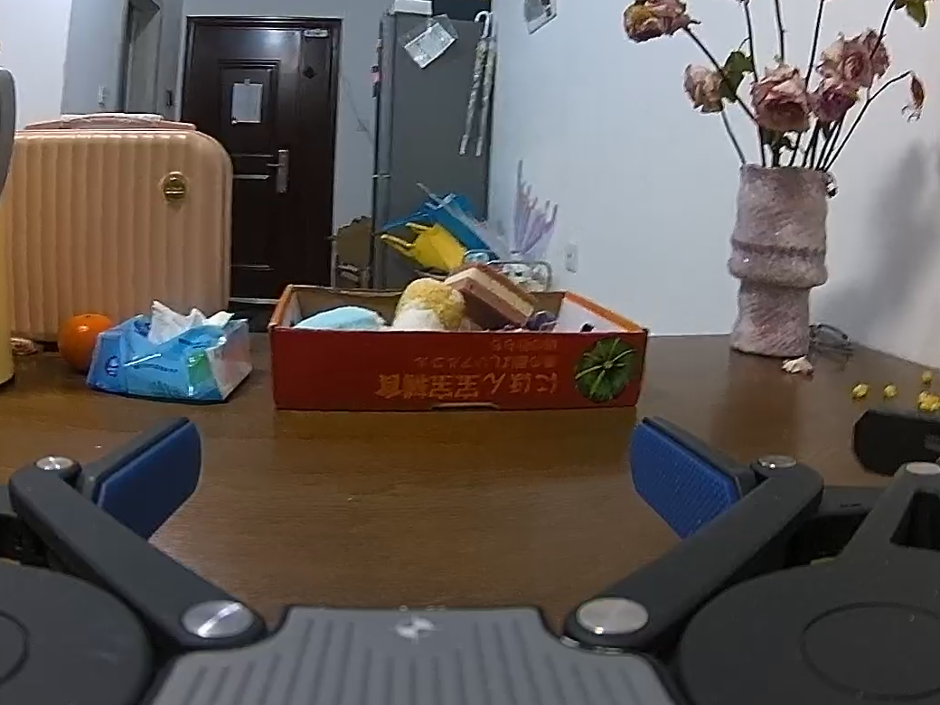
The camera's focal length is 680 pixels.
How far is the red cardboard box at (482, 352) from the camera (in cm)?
58.2
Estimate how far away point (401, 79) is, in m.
3.207
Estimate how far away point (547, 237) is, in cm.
241.6
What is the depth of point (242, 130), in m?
4.772
